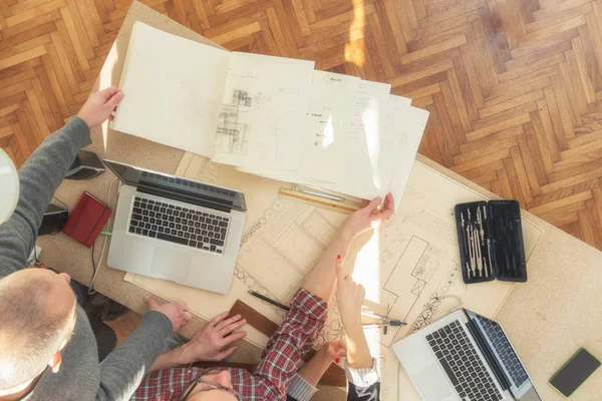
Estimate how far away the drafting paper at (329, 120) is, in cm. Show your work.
Endpoints: (336, 73), (319, 181)
True size ≈ 29.4 cm
Apparent size = √((336 − 319)² + (181 − 73)²) = 109 px
Focal length ≈ 460 px
Depth = focal length × true size ÷ apparent size = 460 × 29.4 ÷ 109 = 124.1 cm
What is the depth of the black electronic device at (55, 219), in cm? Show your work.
Endpoints: (52, 203), (41, 235)
True size ≈ 9.1 cm
Apparent size = √((52 − 41)² + (235 − 203)²) = 34 px
Depth = focal length × true size ÷ apparent size = 460 × 9.1 ÷ 34 = 123.1 cm
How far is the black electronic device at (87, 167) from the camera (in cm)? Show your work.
Endpoints: (68, 171), (105, 170)
True size ≈ 9.9 cm
Apparent size = √((105 − 68)² + (171 − 170)²) = 37 px
Depth = focal length × true size ÷ apparent size = 460 × 9.9 ÷ 37 = 123.1 cm
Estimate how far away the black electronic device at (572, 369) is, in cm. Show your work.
Endpoints: (592, 354), (557, 390)
True size ≈ 13.2 cm
Apparent size = √((592 − 557)² + (390 − 354)²) = 50 px
Depth = focal length × true size ÷ apparent size = 460 × 13.2 ÷ 50 = 121.4 cm
